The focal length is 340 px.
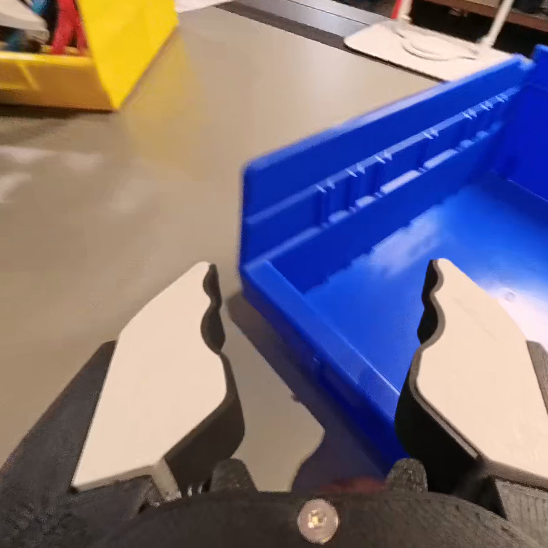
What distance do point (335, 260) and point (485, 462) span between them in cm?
18.1

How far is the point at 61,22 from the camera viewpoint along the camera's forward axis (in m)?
0.37

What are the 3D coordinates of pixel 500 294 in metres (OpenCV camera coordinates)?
(0.164, 0.015, 0.223)

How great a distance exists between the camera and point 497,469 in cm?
5.4

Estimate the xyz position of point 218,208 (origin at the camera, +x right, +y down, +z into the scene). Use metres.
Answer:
(-0.041, -0.052, 0.290)

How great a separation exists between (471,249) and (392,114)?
128 mm

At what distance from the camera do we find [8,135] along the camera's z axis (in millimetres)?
359

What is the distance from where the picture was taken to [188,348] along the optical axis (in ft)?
0.29

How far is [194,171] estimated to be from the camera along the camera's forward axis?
1.057 feet

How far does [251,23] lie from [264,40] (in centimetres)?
7.1

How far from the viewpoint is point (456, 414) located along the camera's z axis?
0.06 metres

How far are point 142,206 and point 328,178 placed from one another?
169mm

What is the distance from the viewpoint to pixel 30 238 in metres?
0.27

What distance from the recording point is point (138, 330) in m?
0.10

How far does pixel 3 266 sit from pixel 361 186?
24.0cm

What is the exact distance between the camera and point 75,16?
382mm

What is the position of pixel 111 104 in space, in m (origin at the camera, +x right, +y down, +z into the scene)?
(-0.153, -0.166, 0.371)
